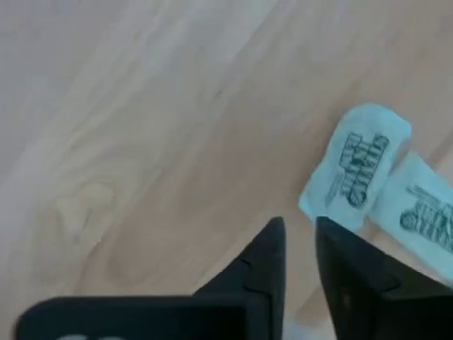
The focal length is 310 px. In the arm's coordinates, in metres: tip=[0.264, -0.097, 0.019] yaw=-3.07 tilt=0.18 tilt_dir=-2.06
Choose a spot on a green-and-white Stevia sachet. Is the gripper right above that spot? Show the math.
Green-and-white Stevia sachet: at (421, 212)
Where the gripper would land: (287, 207)
Gap right in the image ~ 0.060 m
Gap up in the image ~ -0.003 m
Image right, in the arm's axes = (cos(yaw), sin(yaw)) = (cos(-3.07), sin(-3.07)) = (-0.997, -0.072)
Image up, in the arm's axes = (-sin(yaw), cos(yaw)) = (0.072, -0.997)
Move = gap right * image right + gap up * image up = 0.060 * (-0.997, -0.072) + (-0.003) * (0.072, -0.997) = (-0.060, -0.001) m
New position = tip + move = (0.264, -0.097) + (-0.060, -0.001) = (0.204, -0.098) m
Distance to move = sqrt((-0.060)**2 + (-0.001)**2) = 0.060 m
Lined up (within 0.02 m)? 0.060 >= 0.02, so no
